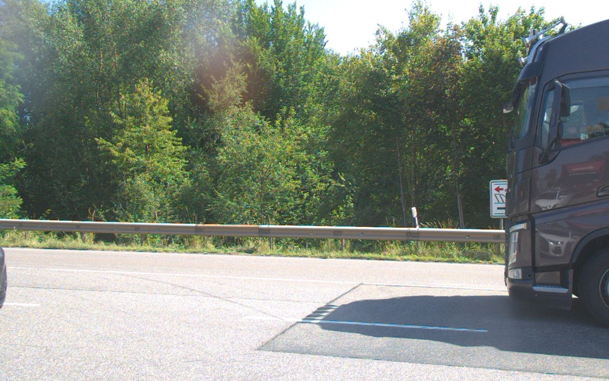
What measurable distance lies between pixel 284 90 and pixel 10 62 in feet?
48.4

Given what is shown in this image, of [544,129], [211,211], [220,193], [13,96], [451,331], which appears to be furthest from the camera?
[13,96]

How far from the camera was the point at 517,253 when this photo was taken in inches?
310

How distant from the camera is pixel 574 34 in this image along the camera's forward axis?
759 centimetres

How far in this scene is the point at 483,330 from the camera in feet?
23.5

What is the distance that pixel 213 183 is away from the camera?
83.9 feet

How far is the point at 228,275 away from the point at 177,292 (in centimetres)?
215

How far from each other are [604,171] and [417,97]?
42.5ft

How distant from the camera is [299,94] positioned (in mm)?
34576

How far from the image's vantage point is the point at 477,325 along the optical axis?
7394 mm

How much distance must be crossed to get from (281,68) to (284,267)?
24155 mm

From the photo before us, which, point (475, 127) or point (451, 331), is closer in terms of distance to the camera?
point (451, 331)

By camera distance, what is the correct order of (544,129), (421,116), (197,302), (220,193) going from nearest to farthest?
(544,129), (197,302), (421,116), (220,193)

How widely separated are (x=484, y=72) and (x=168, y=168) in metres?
15.1

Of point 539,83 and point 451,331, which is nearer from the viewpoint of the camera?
point 451,331

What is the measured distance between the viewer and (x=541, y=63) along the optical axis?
7760mm

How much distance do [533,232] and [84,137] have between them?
3501 centimetres

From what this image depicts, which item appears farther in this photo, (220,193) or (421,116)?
(220,193)

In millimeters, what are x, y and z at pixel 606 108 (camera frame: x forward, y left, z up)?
(7682, -3800, 980)

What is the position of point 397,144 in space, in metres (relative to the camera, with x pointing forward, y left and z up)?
(20.30, -3.05, 1.43)

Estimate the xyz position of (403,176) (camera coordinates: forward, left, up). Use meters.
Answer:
(20.97, -3.36, 0.45)

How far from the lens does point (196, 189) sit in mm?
25526

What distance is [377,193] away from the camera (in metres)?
23.1
